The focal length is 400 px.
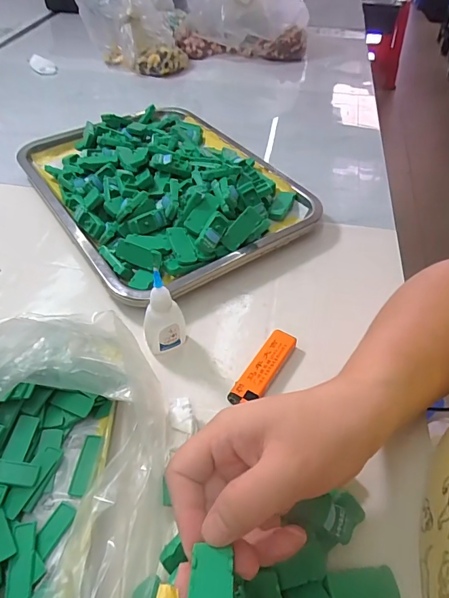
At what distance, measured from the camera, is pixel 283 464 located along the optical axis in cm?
18.9

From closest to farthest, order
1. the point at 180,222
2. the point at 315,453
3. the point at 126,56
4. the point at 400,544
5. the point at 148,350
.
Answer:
the point at 315,453 < the point at 400,544 < the point at 148,350 < the point at 180,222 < the point at 126,56

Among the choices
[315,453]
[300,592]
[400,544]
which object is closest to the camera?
[315,453]

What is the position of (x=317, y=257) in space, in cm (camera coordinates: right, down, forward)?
(10.3, -4.6, 44.9)

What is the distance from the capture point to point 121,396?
0.28 m

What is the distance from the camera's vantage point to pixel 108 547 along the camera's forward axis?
233 millimetres

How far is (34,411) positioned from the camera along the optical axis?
0.30m

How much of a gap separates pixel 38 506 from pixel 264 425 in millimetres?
175

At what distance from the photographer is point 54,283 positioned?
41.5 centimetres

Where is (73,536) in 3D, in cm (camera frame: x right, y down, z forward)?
(-8.8, 13.9, 23.5)

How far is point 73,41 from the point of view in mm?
1115

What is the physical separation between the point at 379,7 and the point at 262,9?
1363 mm

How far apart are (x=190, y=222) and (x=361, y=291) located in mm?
195

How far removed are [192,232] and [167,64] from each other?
0.53 metres

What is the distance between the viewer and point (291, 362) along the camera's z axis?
35.1 centimetres

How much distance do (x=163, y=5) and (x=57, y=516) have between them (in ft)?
3.16

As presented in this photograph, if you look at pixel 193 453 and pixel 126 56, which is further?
pixel 126 56

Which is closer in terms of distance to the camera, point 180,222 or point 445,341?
point 445,341

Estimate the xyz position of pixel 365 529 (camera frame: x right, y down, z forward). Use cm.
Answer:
(9.4, 15.3, 26.7)

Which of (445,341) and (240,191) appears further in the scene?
(240,191)

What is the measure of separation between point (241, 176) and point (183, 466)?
344 millimetres

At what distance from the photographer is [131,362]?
0.926ft

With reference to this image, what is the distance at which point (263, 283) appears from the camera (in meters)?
0.42
